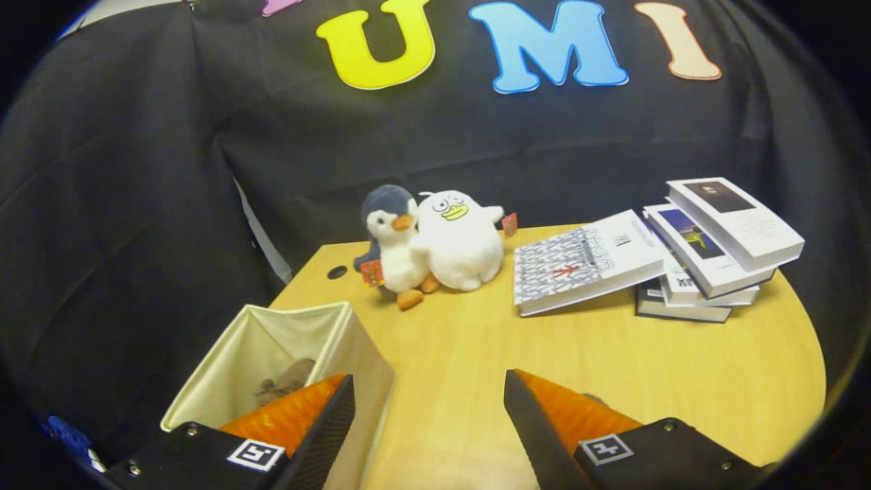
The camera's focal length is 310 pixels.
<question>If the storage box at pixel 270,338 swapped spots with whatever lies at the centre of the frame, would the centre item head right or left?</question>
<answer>Left</answer>
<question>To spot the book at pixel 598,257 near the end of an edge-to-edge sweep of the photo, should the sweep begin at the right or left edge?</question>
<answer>Left</answer>
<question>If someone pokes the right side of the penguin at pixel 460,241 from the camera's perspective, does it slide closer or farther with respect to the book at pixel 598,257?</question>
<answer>Farther</answer>
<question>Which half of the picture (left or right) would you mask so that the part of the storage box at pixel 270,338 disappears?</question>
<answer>Left</answer>
